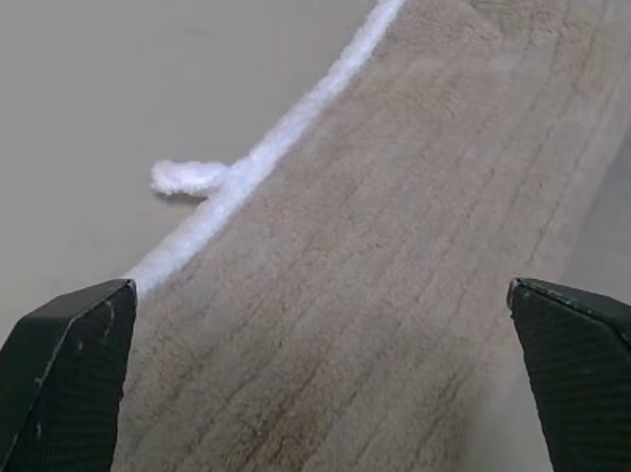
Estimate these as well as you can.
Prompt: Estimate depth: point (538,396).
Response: Around 101 mm.

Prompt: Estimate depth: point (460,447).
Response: Around 146 mm.

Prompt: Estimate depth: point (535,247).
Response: Around 195 mm.

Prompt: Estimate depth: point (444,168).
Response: Around 217 mm.

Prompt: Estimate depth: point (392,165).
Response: Around 218 mm.

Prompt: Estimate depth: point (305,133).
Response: Around 235 mm.

